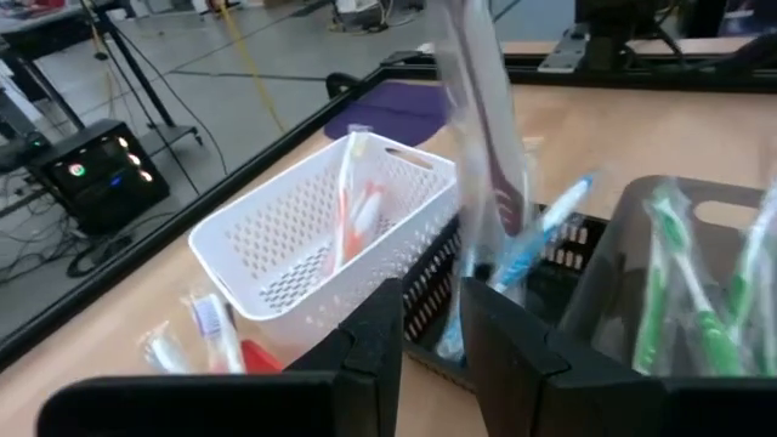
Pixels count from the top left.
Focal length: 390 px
Input: From the wrist camera, does the black basket @ (572,243) show up left or right of the gripper?
A) right B) left
Output: A) right
Input: From the wrist camera, does the orange toothbrush @ (358,206) show up left or right of the gripper?
A) right B) left
Output: B) left
Input: From the wrist camera, does the white basket @ (293,230) show up left or right of the gripper?
A) left B) right
Output: A) left
Input: How far away does the white basket @ (293,230) sit from the point where this was shot?
A) 14.3 cm B) 38.9 cm C) 8.7 cm D) 23.6 cm
Output: B) 38.9 cm
